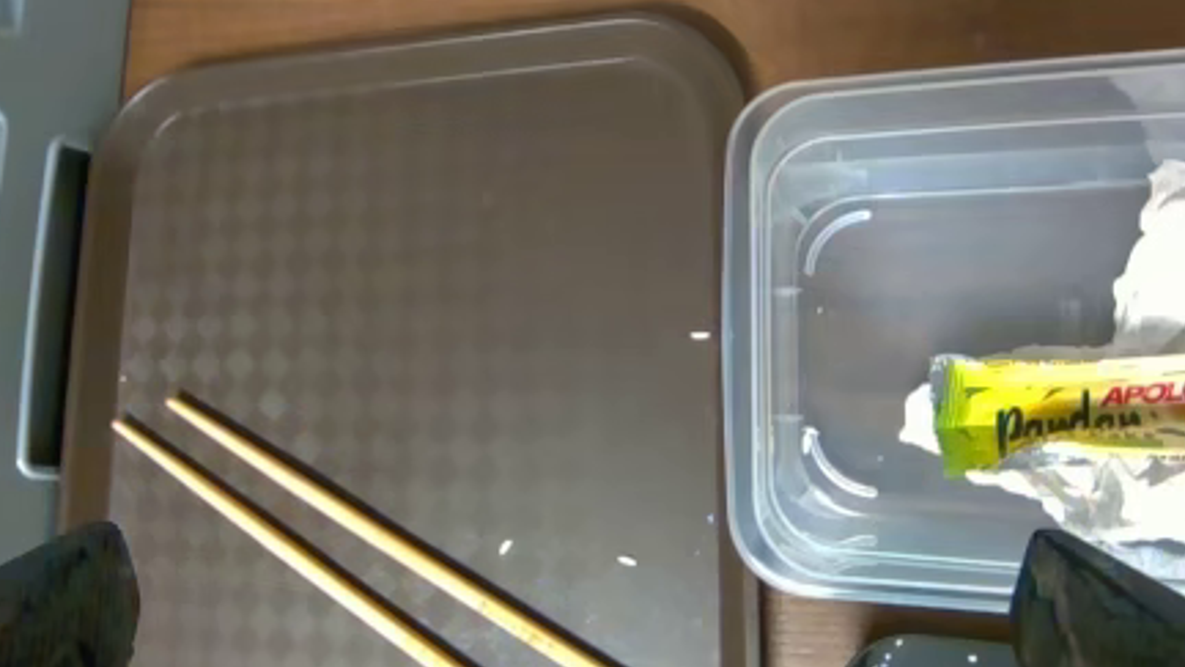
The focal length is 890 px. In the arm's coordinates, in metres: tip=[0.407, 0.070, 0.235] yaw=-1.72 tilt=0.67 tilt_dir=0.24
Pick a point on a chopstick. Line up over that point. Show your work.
Chopstick: at (421, 561)
Where the gripper would land: (753, 495)
Offset right in the picture ≈ -0.130 m
Offset up in the picture ≈ -0.029 m
Picture right, in the arm's axes = (cos(yaw), sin(yaw)) = (cos(-1.72), sin(-1.72)) = (-0.149, -0.989)
Picture up, in the arm's axes = (-sin(yaw), cos(yaw)) = (0.989, -0.149)
Move = offset right × picture right + offset up × picture up = -0.130 × (-0.149, -0.989) + (-0.029) × (0.989, -0.149) = (-0.009, 0.133) m
New position = tip + move = (0.407, 0.070) + (-0.009, 0.133) = (0.398, 0.203) m
Length of the move = √((-0.009)² + 0.133²) = 0.133 m
Already lined up (within 0.02 m)? 0.133 ≥ 0.02, so no
